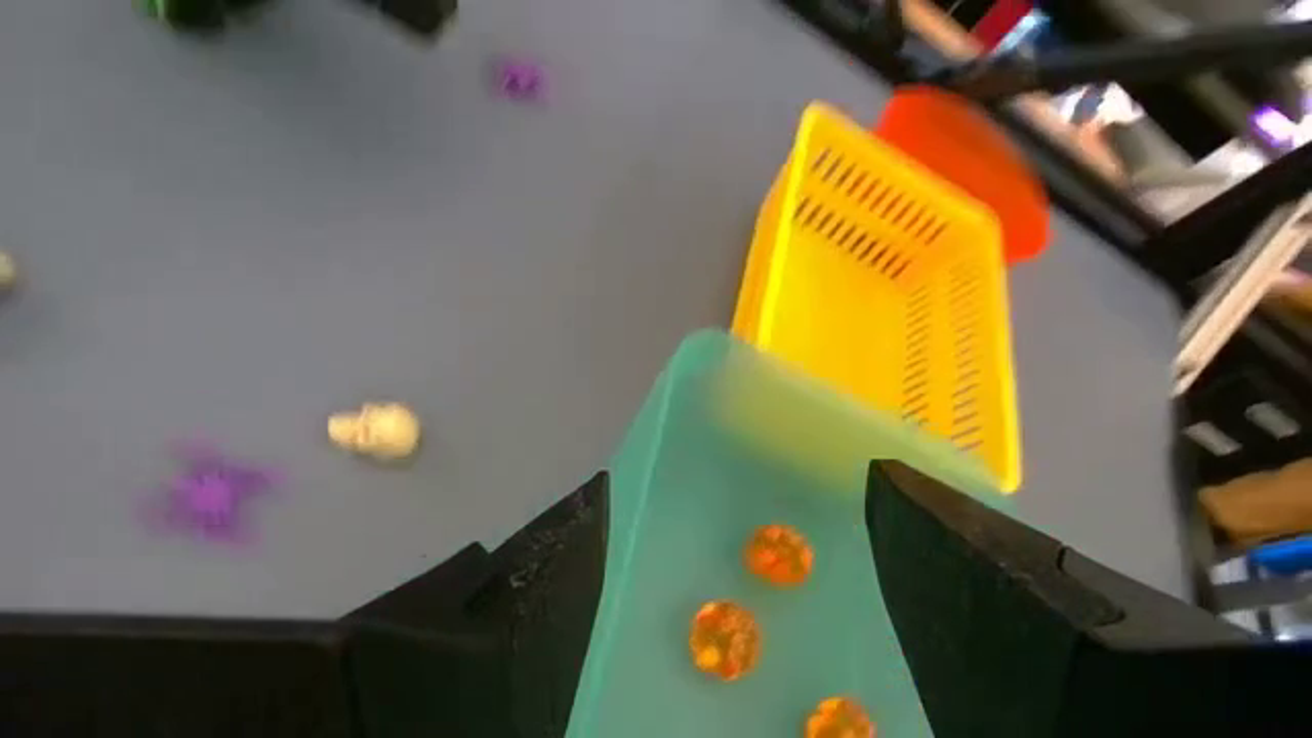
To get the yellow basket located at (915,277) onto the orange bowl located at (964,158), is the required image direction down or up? up
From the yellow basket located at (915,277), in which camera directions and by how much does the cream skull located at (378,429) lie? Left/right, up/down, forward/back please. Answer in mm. left: 215 millimetres, then down: 67 millimetres, then back: 153 millimetres
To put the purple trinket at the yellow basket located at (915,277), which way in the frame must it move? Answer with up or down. up
